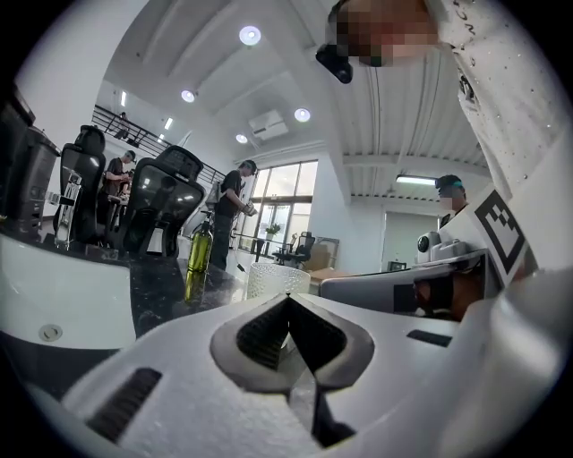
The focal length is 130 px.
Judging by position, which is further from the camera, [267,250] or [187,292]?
[267,250]

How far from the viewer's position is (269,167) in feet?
19.11

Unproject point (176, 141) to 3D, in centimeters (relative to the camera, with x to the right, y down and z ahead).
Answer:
(-412.5, -322.9, 364.6)

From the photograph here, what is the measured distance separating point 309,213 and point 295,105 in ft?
11.54

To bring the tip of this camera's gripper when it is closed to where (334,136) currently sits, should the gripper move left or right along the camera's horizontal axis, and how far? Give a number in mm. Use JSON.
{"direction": "right", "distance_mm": 731}

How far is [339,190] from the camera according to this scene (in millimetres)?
4193

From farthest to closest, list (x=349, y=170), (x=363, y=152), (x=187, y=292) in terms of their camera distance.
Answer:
(x=349, y=170) → (x=363, y=152) → (x=187, y=292)

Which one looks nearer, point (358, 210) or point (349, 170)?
point (349, 170)

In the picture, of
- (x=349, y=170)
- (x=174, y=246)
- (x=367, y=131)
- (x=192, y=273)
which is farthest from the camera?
(x=349, y=170)

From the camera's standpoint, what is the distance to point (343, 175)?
9.020ft

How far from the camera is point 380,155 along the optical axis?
211.8cm

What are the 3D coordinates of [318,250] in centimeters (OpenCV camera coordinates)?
(87.8, 62.7, 384.0)

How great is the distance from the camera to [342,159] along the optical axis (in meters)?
2.38

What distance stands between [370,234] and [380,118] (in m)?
2.98

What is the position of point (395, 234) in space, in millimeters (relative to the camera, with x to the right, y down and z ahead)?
(3007, 178, 3210)

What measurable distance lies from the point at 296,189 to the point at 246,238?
2.84 meters

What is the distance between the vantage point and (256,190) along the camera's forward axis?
5888 millimetres

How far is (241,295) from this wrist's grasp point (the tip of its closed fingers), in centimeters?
25.3

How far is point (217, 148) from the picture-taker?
188.73 inches

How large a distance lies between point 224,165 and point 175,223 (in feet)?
18.78

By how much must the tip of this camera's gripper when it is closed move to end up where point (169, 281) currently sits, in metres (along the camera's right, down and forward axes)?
(-0.275, 0.066, 0.126)

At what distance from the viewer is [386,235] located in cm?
332.8

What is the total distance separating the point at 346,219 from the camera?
395.3 cm

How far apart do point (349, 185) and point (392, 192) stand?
1.34m

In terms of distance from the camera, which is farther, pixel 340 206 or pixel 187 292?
pixel 340 206

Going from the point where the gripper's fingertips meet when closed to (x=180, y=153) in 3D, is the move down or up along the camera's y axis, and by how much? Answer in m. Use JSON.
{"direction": "up", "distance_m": 0.508}

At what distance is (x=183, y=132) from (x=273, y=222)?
4.93 m
